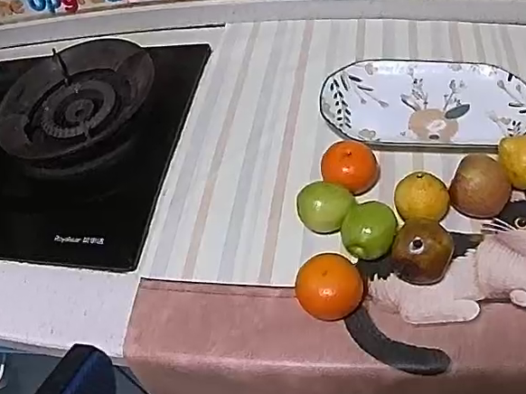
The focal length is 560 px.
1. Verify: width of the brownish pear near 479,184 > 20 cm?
No.
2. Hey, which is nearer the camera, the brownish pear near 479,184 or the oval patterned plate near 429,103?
Should be the brownish pear.
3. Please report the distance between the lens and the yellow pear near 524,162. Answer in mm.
Roughly 593 mm.
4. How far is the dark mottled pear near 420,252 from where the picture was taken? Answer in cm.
Approximately 51.8 cm.
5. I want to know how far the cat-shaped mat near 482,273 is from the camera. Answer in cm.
Roughly 56.1 cm from the viewpoint.
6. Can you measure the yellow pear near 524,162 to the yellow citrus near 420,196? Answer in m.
Roughly 0.128 m in a straight line.
